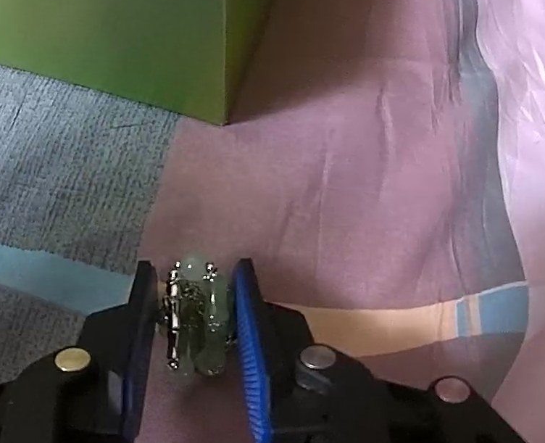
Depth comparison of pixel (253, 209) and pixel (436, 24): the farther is pixel (436, 24).
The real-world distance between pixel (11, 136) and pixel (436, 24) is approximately 0.18 m.
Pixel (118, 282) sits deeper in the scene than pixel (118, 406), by 0.06 m.
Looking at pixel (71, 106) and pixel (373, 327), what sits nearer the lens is pixel (373, 327).
